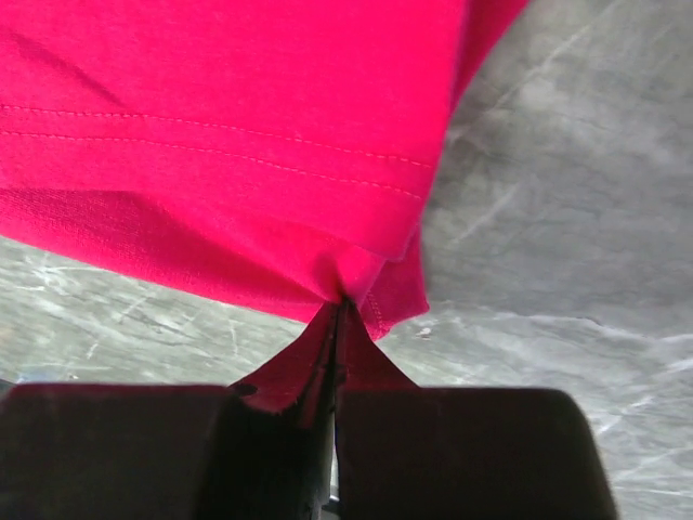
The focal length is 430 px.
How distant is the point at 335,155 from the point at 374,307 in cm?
5.8

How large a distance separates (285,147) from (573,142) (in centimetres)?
6.9

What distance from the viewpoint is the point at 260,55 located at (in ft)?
0.30

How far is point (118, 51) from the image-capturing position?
0.320 ft

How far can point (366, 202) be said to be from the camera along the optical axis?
0.12 meters

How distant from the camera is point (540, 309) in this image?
13.9 cm

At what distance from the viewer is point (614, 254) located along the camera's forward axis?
0.380 feet

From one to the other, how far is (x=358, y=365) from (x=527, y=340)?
0.09 metres

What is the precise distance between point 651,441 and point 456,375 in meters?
0.09

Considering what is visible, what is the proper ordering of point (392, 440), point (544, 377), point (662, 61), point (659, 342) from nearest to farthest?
point (392, 440) < point (662, 61) < point (659, 342) < point (544, 377)

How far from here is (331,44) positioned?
8.7 cm

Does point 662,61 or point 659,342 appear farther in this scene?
point 659,342

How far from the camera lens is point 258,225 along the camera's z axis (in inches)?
5.20

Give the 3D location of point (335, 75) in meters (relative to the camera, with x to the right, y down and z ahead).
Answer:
(-0.004, -0.040, 0.093)

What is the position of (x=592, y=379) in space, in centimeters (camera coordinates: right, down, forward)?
(9.1, 4.7, 16.2)

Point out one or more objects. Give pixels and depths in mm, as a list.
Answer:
- shirt (218, 108): 105 mm

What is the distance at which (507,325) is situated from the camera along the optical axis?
149mm

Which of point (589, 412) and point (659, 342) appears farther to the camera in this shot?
point (589, 412)
